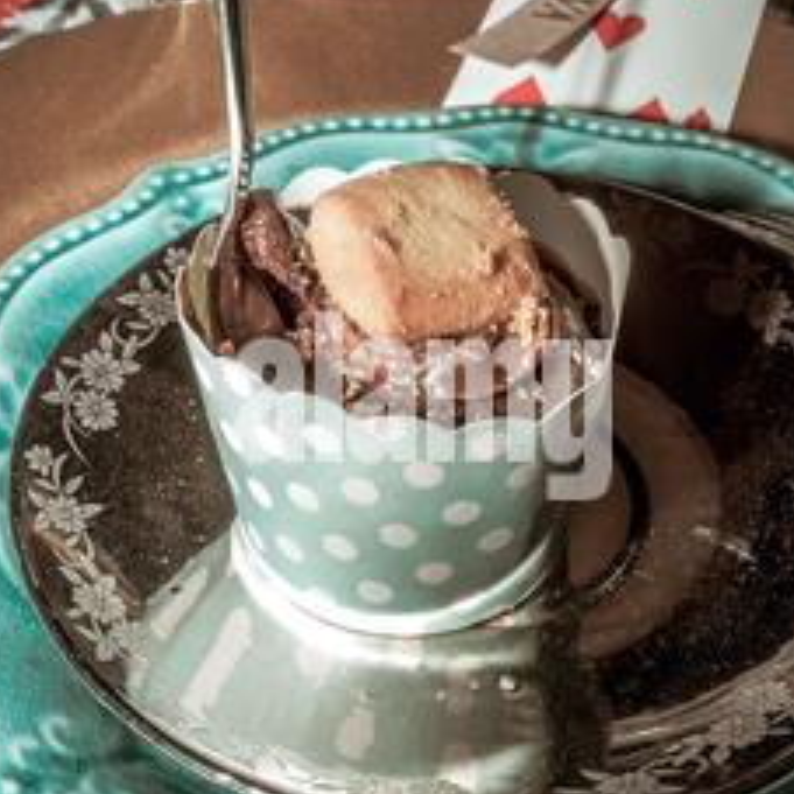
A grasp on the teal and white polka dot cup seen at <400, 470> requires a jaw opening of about 7.2 cm.
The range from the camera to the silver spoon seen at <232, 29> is 41.6 cm.
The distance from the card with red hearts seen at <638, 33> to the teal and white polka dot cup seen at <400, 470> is 20.9 cm.
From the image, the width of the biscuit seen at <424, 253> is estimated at 3.9 cm.
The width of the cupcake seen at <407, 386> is 6.7 cm.
